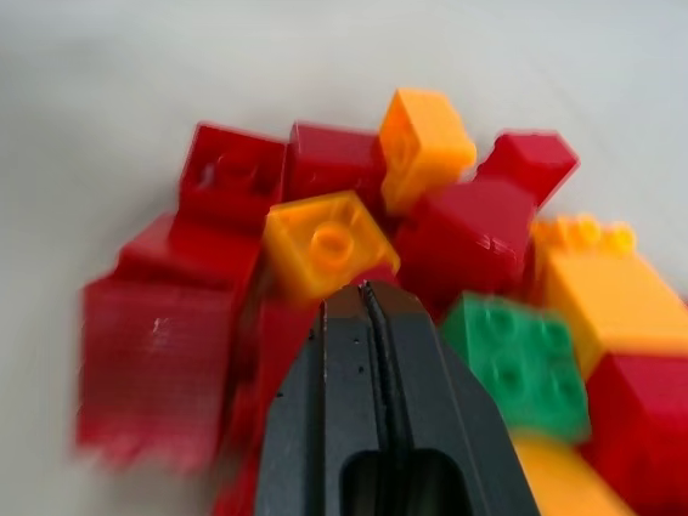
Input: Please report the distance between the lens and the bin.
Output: Not in frame.
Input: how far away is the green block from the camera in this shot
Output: About 11.8 centimeters.
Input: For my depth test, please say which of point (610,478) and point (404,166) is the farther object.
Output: Point (404,166).
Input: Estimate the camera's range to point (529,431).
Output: About 11.0 centimeters.
